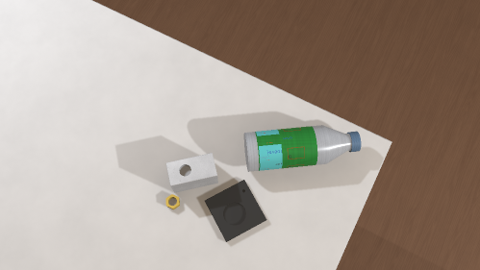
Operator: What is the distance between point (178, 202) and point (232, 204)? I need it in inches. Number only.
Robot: 3.1
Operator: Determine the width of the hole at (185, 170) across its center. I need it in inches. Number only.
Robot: 0.7
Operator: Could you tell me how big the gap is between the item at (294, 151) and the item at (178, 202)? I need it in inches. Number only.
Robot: 4.3
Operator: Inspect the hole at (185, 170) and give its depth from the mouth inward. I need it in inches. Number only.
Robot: 0.4
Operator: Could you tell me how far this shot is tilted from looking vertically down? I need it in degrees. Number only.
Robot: 18
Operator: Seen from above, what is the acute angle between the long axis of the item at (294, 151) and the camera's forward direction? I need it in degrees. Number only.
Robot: 79
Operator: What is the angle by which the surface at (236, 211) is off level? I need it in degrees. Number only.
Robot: 0
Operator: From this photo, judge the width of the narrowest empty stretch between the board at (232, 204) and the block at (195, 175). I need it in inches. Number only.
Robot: 0.6
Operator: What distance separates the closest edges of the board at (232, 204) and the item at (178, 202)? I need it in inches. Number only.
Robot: 1.5
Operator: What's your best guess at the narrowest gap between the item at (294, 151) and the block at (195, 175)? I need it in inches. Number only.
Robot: 1.8
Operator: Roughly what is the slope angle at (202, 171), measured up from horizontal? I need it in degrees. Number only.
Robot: 0
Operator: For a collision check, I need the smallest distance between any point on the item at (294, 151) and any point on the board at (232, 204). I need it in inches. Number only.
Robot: 0.5
